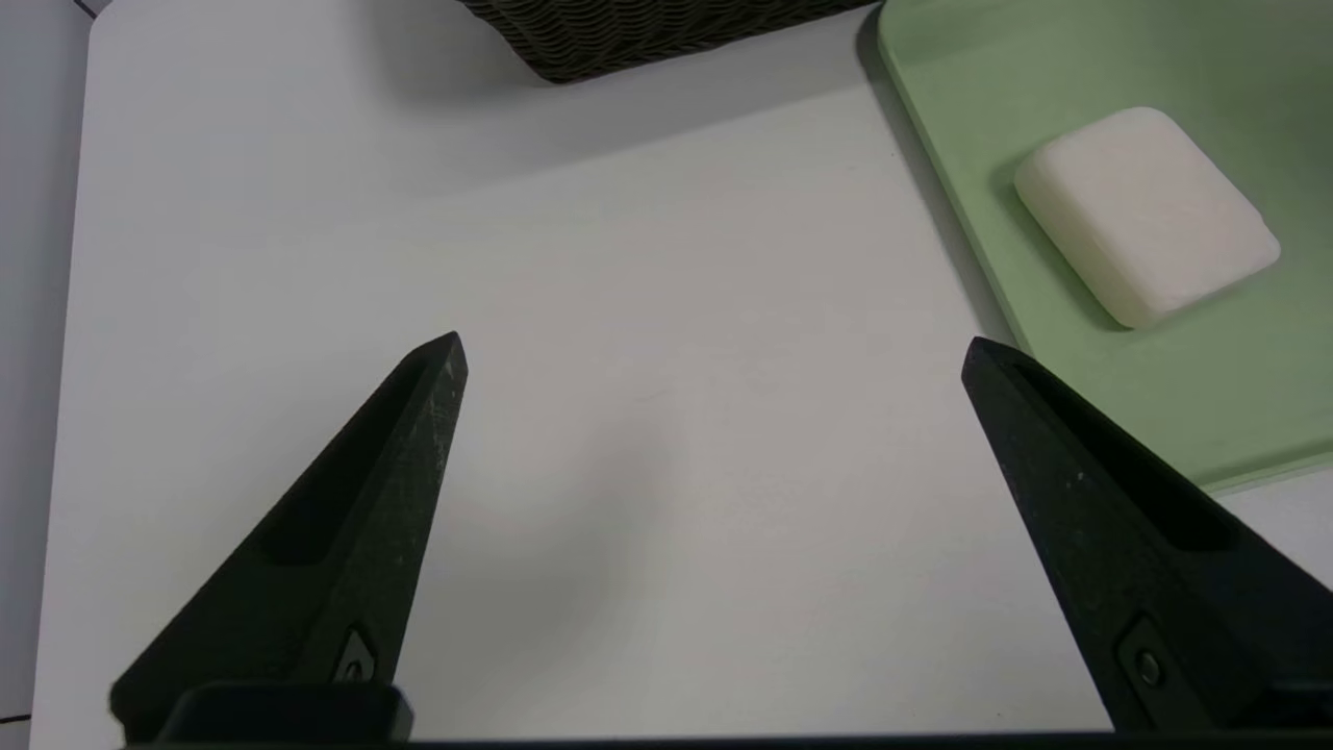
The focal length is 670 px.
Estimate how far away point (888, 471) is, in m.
0.27
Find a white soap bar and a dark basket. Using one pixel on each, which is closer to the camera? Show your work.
White soap bar: at (1154, 227), depth ≈ 25.7 cm
Dark basket: at (576, 38), depth ≈ 31.4 cm
Compare the depths: 25.7 < 31.4
Answer: white soap bar
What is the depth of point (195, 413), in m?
0.31
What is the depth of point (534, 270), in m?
0.32
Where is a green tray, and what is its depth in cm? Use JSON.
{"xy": [1015, 69], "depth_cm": 32.3}
